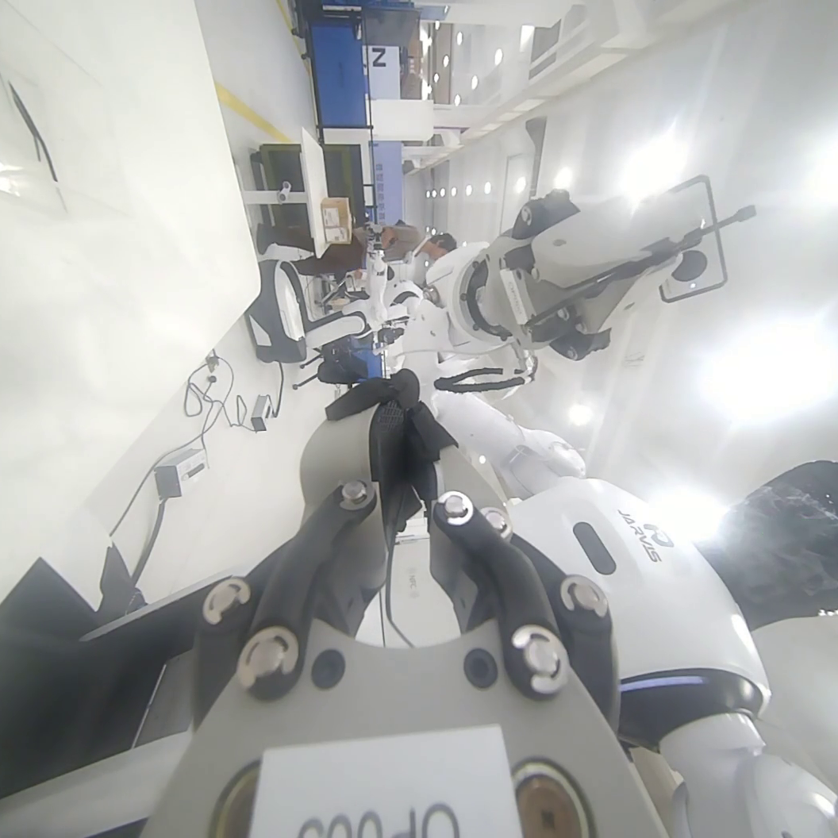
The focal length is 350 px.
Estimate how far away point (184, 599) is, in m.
0.558
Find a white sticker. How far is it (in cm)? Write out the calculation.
Location: (445, 784)
Edge pixels: (259, 781), (511, 781)
Size in the image = 511 - 259 = 252 px
Real size: about 3.4 cm
Distance from the camera = focal length * real size / size in the image = 350 * 3.4 / 252 = 4.7 cm
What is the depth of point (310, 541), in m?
0.082
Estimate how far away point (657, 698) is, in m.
0.356
